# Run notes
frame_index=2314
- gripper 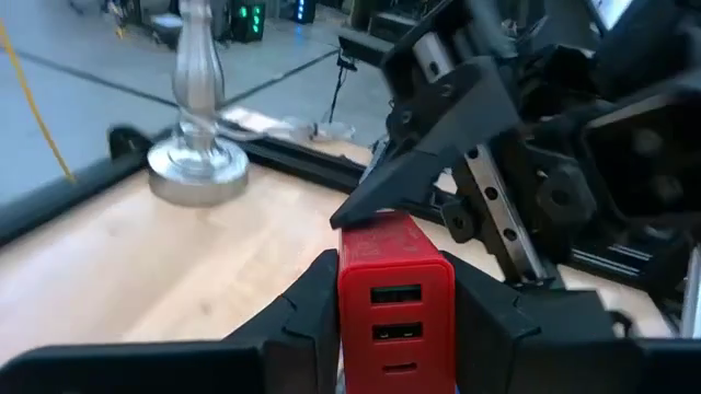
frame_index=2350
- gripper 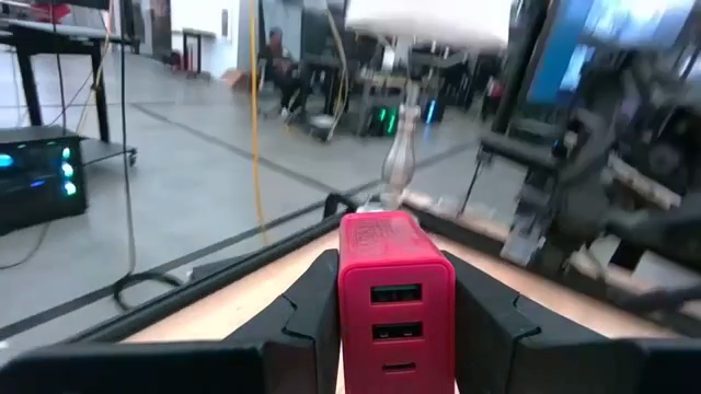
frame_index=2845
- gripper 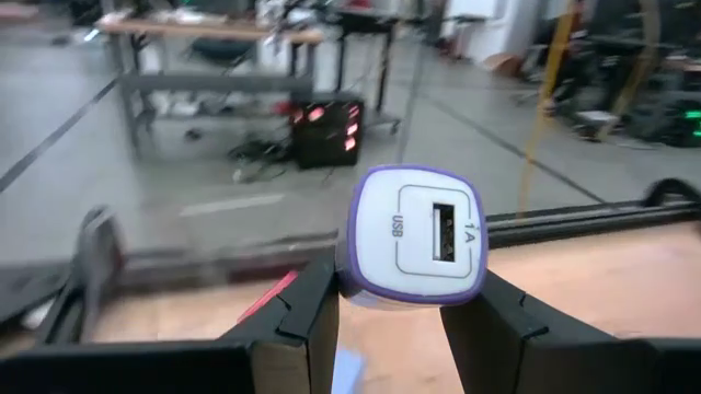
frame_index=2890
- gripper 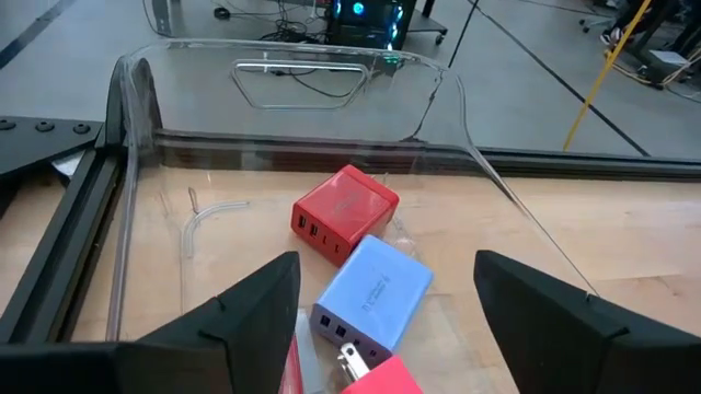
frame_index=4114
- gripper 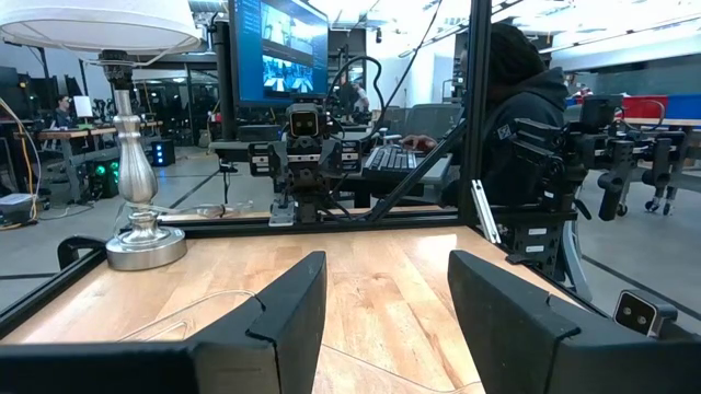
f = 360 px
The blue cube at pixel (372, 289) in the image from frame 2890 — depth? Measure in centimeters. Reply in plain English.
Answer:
18.7 cm, roughly.
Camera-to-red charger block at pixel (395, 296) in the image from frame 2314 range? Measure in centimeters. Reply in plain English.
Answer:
About 8.1 cm from the camera.
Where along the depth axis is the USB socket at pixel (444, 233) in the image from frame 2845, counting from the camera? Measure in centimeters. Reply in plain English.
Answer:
It's roughly 7.8 cm from the lens.
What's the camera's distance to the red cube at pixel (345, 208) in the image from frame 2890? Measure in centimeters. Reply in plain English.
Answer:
It's about 22.6 cm away.
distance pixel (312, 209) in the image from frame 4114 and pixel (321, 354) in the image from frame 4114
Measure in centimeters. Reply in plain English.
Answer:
approx 41.2 cm
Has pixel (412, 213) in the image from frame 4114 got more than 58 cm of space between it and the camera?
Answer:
Yes.
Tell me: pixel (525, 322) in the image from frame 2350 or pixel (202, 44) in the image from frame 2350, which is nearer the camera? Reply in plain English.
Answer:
Pixel (525, 322) in the image from frame 2350.
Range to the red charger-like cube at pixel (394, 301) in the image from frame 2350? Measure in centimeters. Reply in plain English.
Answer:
8.3 cm, roughly.
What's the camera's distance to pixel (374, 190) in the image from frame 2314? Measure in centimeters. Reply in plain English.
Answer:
It's 12.6 cm away.
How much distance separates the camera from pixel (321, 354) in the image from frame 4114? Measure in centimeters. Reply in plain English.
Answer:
About 38.6 cm from the camera.
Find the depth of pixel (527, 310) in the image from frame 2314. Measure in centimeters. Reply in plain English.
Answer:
Depth: 6.8 cm.
